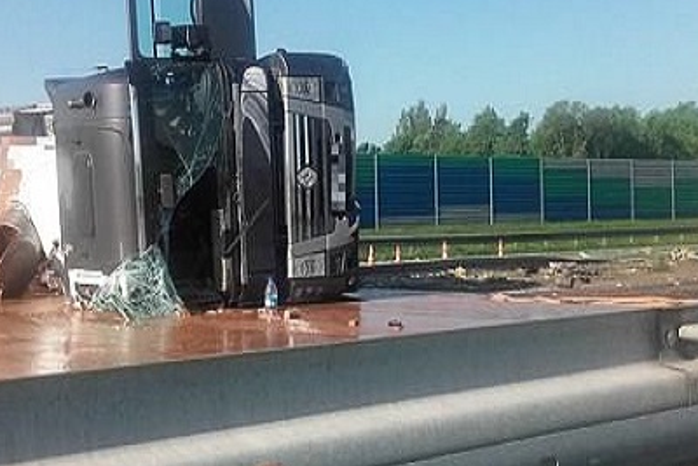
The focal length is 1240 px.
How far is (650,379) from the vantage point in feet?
12.7

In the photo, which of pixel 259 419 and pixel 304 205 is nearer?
pixel 259 419

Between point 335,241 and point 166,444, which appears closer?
point 166,444

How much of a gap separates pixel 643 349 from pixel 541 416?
692 mm

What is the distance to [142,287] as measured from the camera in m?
5.64

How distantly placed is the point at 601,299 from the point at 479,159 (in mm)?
40661

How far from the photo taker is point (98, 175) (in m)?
5.88

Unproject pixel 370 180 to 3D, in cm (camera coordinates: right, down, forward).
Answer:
(72, -173, 4078)

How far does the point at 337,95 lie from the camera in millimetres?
6244

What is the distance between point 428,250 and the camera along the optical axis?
2989cm

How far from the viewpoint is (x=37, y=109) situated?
9390 millimetres

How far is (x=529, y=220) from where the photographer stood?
47268mm

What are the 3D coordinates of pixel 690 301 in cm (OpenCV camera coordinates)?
(125, 25, 450)

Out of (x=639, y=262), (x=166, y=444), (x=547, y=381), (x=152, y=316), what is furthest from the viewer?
(x=639, y=262)

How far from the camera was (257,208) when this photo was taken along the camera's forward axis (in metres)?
5.89

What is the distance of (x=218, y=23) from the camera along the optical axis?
6.49 meters

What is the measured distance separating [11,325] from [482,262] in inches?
724

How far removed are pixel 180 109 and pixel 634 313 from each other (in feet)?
8.67

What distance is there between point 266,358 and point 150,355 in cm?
85

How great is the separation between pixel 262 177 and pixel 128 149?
64 cm

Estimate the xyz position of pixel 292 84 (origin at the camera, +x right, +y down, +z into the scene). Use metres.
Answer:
(-0.27, -0.72, 5.98)

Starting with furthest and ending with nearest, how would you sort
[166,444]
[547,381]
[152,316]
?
[152,316] → [547,381] → [166,444]

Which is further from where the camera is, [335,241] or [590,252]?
[590,252]
